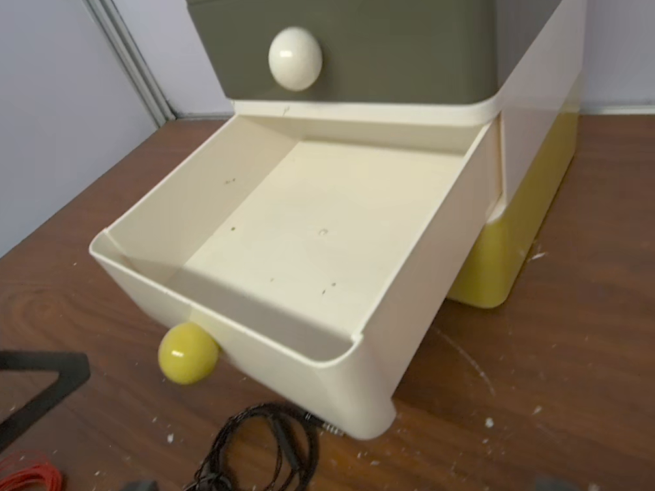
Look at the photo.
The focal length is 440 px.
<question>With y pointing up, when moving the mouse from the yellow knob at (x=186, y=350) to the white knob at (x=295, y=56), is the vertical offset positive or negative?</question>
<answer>positive</answer>
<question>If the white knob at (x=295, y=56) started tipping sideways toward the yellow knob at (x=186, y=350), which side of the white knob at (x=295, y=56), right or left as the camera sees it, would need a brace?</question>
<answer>left</answer>
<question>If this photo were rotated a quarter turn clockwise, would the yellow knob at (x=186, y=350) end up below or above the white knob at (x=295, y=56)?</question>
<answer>above</answer>
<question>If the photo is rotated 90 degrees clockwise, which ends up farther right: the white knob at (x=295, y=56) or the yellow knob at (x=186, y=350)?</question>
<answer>the white knob</answer>
